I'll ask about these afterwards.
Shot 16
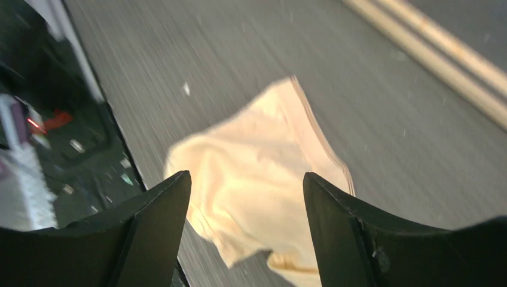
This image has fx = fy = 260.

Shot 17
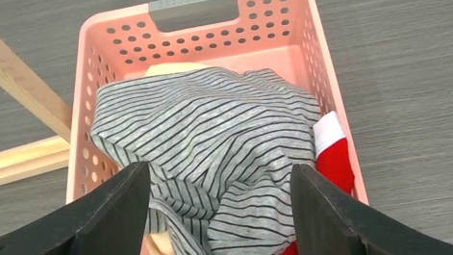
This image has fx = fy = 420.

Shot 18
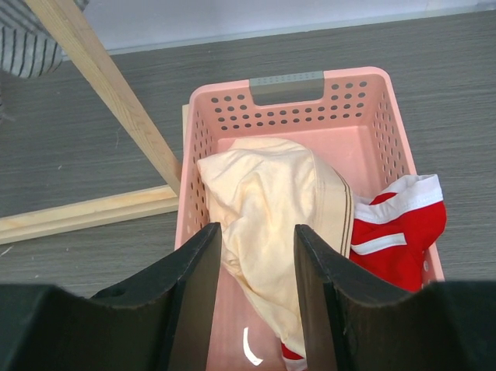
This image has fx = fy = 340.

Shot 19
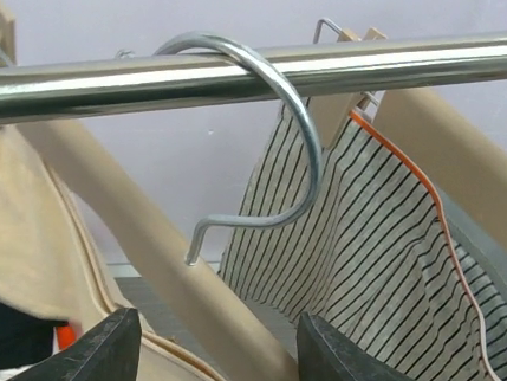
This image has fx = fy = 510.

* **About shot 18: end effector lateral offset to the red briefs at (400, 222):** 11 cm right
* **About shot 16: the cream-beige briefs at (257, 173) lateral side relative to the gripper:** Right
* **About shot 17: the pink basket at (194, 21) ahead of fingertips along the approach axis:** 24 cm
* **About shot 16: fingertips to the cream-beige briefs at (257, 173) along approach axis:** 7 cm
